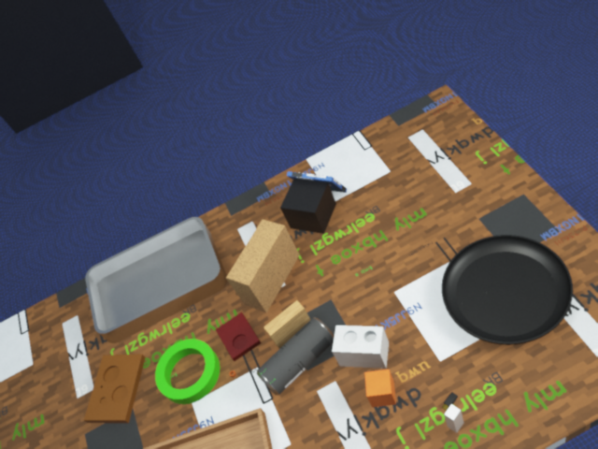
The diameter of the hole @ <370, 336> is 2.0cm.
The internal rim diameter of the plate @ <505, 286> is 19.4cm.
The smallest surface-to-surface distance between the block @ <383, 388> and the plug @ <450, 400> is 6.9cm.
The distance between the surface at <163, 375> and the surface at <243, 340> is 14.9cm.
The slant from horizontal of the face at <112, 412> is 0°.
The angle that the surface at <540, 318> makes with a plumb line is 89°.
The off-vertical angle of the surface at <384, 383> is 90°.
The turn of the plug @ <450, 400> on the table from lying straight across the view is 48°.
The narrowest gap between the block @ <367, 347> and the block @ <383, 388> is 2.2cm.
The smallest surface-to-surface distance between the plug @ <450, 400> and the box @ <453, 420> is 1.4cm.
